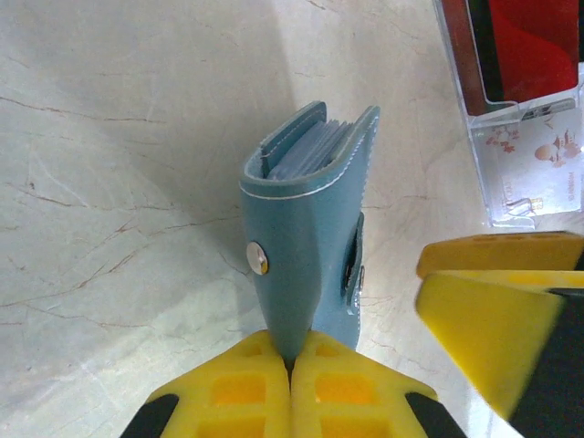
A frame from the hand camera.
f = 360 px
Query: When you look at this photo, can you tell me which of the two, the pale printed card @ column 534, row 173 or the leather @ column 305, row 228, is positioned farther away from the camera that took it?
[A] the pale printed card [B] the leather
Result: [A]
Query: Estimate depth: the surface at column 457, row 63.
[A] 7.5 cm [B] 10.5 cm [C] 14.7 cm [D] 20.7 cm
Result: [D]
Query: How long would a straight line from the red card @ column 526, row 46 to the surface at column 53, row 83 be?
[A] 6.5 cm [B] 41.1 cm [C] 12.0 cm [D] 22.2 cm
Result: [D]
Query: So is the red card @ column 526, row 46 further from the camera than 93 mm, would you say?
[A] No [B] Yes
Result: [B]
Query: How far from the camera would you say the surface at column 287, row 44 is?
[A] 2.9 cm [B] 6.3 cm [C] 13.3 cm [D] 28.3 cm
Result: [C]
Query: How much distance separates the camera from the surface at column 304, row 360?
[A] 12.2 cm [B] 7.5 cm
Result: [B]
